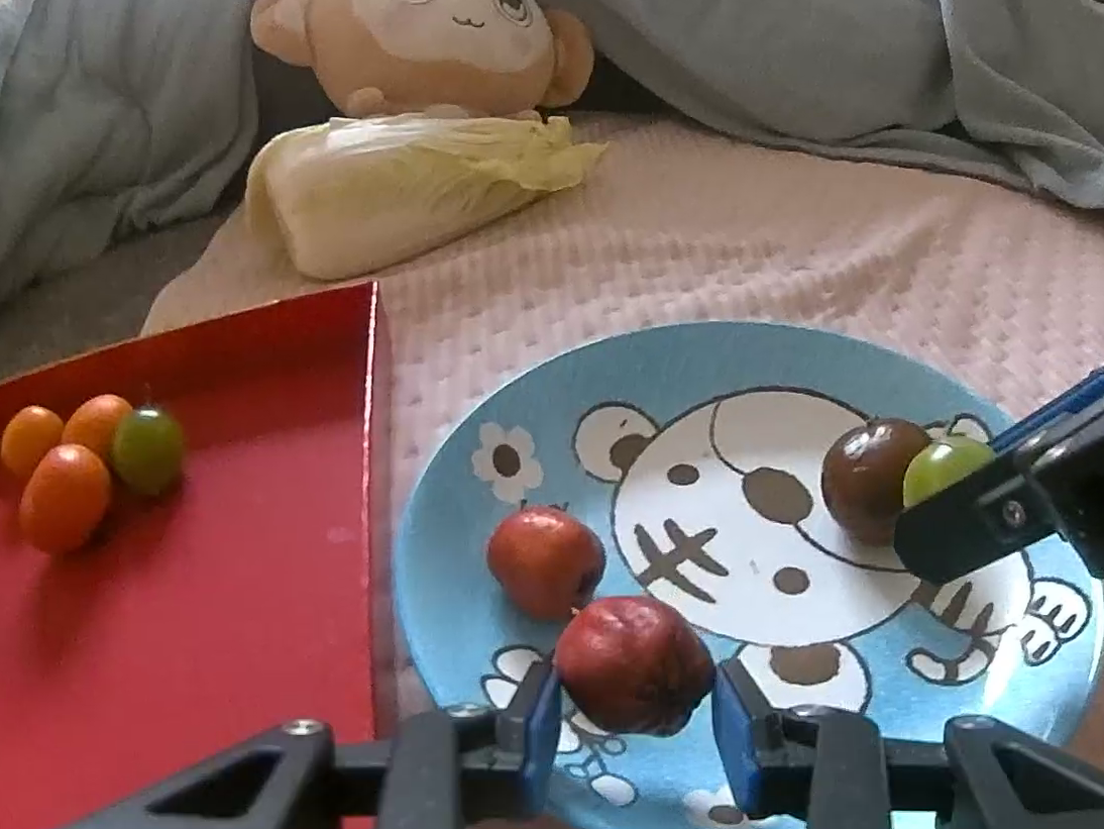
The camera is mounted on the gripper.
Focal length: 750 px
### Scanning the photo from top to bottom, which of the red fruit at pixel (633,665) or the green tomato at pixel (942,460) would you reach last?
The red fruit

### Making a two-panel strip of the red fruit at pixel (633,665) and the green tomato at pixel (942,460) arranged as they are in the photo, which panel goes on the right, the green tomato at pixel (942,460) or the red fruit at pixel (633,665)?
The green tomato

### If a person has spotted the red fruit at pixel (633,665), is looking leftward in the picture the right advice for finding the green tomato at pixel (942,460)?
No

